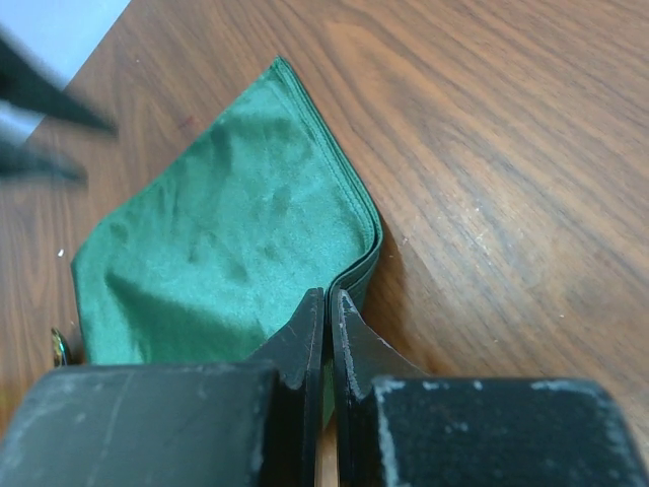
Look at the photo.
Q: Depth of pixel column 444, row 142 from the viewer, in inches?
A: About 7.9 inches
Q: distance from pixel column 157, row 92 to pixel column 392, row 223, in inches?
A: About 10.9 inches
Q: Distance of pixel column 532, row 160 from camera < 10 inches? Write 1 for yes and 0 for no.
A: 1
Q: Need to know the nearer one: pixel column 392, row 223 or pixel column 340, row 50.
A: Pixel column 392, row 223
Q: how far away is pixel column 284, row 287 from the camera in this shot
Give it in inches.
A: About 9.0 inches
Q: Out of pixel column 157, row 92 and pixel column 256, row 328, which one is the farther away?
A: Pixel column 157, row 92
